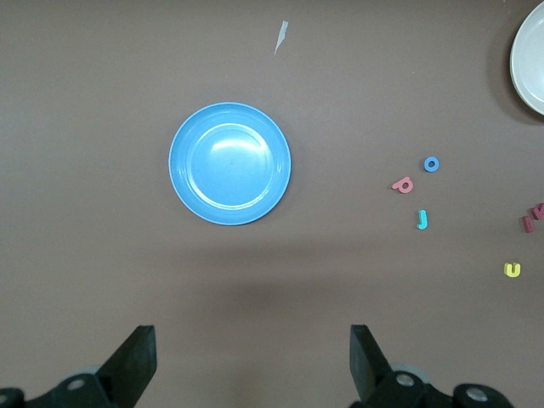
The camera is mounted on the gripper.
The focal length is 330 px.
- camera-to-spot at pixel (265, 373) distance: 59.4 cm
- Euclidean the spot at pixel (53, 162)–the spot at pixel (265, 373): 52.3 cm
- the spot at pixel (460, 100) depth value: 54.7 cm
